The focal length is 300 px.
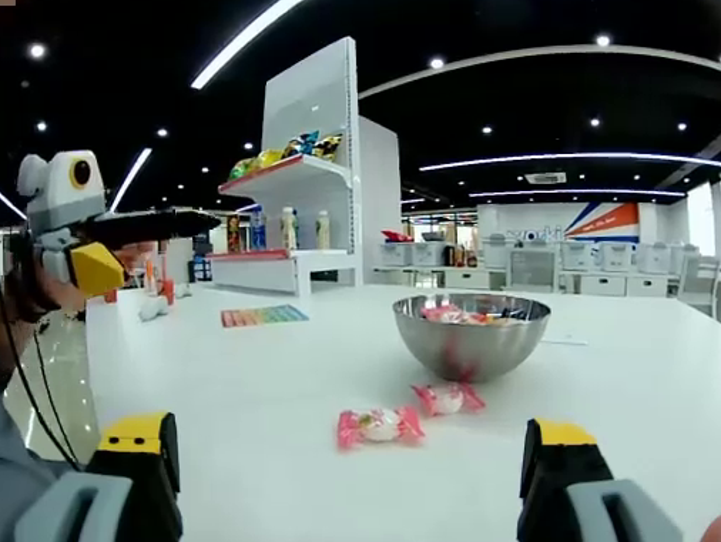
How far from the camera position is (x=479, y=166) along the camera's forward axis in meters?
5.35

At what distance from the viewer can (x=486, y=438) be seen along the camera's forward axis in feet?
0.70

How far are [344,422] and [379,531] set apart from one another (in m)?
0.12

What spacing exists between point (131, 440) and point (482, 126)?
189.09 inches

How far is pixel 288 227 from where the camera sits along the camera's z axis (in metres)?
1.17

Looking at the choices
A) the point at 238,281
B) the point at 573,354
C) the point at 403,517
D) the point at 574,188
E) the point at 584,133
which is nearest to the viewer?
the point at 403,517

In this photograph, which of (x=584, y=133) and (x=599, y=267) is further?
(x=584, y=133)

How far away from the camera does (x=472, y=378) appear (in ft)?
0.99

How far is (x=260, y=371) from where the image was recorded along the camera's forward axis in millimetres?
382

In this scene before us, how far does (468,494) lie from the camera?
15.2 centimetres

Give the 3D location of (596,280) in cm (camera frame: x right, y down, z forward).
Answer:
(178.3, 5.9, 175.3)

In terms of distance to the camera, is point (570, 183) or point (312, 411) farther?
point (570, 183)

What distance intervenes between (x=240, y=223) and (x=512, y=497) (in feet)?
5.04

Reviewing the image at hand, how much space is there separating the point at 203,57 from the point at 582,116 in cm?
467.2

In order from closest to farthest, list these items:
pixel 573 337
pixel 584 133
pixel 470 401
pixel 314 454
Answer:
pixel 314 454 < pixel 470 401 < pixel 573 337 < pixel 584 133

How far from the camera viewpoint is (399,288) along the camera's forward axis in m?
1.21

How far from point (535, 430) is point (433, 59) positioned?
2.96m

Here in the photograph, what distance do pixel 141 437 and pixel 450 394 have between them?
0.26 meters

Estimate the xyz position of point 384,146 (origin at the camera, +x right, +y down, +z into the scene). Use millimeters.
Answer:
(310, -1593, 3603)

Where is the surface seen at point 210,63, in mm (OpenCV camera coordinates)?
(-1253, -1785, 1869)

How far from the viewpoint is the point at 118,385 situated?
11.03 inches

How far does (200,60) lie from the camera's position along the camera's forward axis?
2.11 meters

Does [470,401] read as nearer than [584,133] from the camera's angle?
Yes
